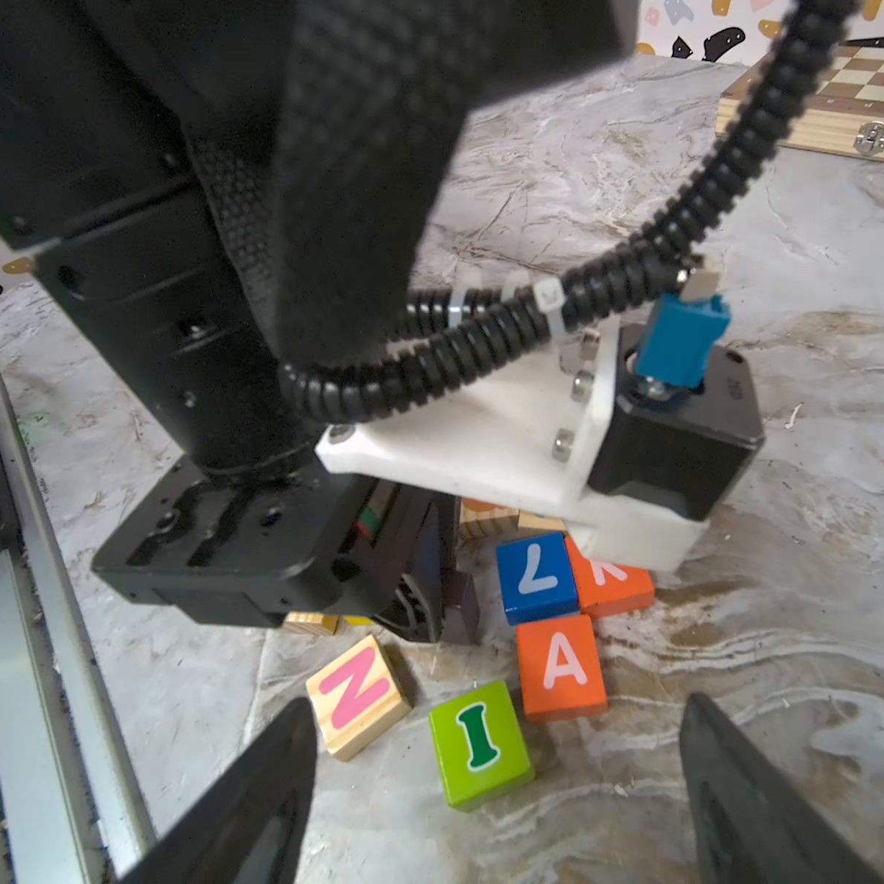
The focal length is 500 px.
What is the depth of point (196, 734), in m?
0.201
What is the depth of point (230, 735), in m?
0.198
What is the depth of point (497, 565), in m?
0.208
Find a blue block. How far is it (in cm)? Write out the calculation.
Pixel: (536, 587)
Edges: (501, 585), (571, 572)
Span in pixels = sqrt((571 - 501)^2 + (585 - 572)^2) = 71 px
Real span: about 2.9 cm
Depth = focal length * real span / span in pixels = 500 * 2.9 / 71 = 20.4 cm
